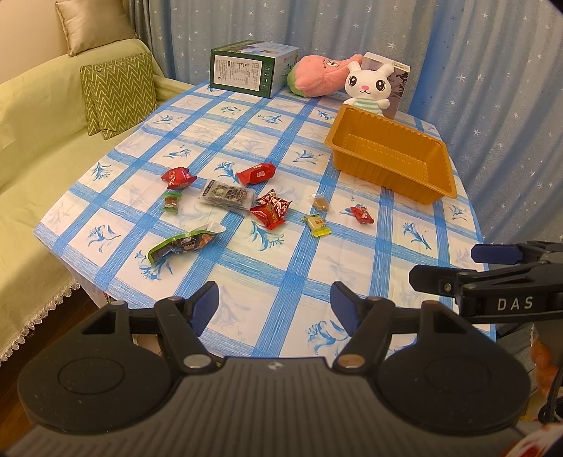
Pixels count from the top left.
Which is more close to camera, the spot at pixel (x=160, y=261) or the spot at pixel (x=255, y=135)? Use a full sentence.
The nearer to the camera, of the spot at pixel (x=160, y=261) and the spot at pixel (x=255, y=135), is the spot at pixel (x=160, y=261).
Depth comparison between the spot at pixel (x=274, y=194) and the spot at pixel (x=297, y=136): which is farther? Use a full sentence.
Given the spot at pixel (x=274, y=194) and the spot at pixel (x=297, y=136), the farther one from the lens is the spot at pixel (x=297, y=136).
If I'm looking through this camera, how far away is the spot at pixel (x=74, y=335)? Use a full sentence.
Measured from the camera, the spot at pixel (x=74, y=335) is 5.8 centimetres away.
